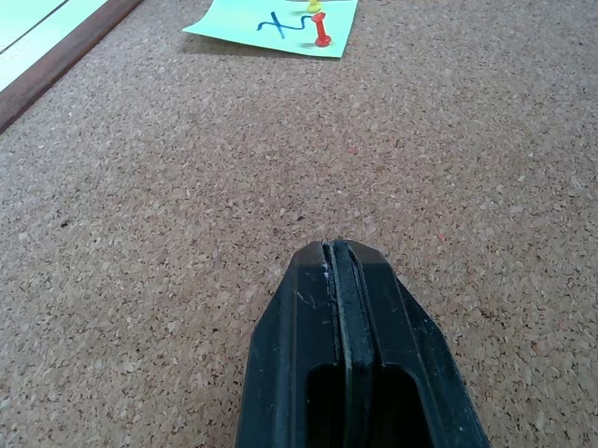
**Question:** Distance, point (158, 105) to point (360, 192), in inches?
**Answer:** Around 3.7 in.

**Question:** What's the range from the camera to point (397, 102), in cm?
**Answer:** It's 14.5 cm away.

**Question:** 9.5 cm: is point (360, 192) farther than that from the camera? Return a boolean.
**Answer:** True

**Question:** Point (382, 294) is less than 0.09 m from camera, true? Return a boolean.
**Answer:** True

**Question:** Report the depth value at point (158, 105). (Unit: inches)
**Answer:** Approximately 6.0 in.

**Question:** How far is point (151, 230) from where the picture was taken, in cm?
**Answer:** It's 11.7 cm away.

